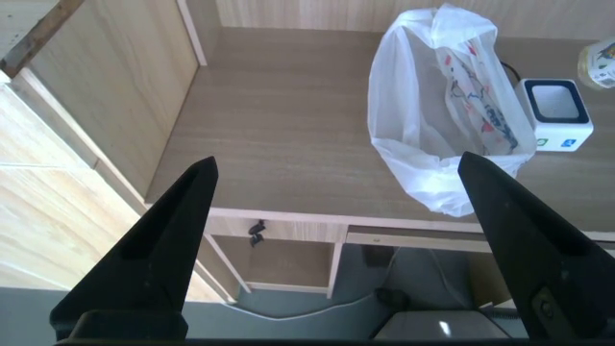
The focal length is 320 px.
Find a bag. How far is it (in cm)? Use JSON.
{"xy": [445, 111], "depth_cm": 52.9}
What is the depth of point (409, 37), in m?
0.529
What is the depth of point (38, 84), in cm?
29.1
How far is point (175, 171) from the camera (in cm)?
50.2
